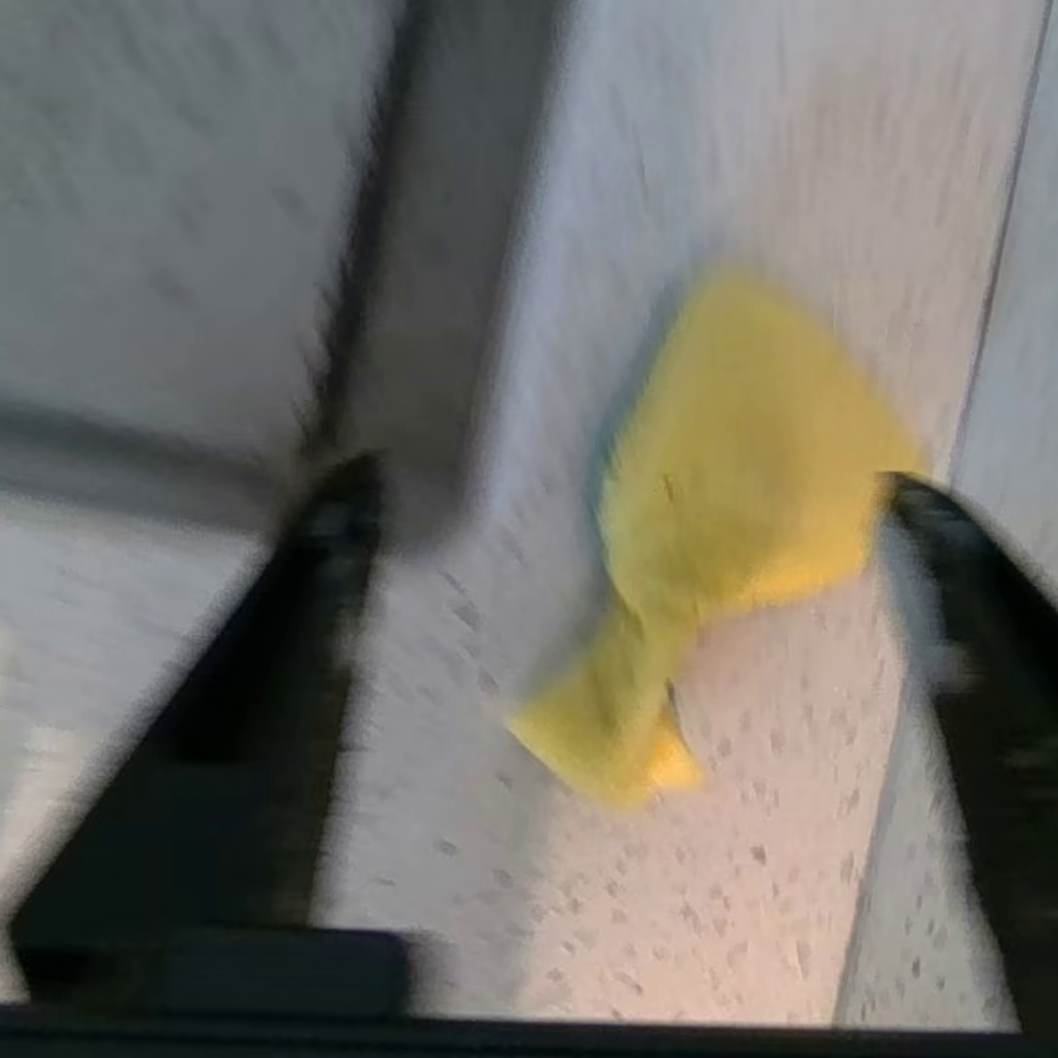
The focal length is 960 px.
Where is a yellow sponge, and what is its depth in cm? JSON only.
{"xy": [731, 491], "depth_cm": 17.8}
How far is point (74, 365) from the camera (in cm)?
16.7
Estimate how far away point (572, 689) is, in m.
0.18
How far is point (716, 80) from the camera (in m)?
0.20
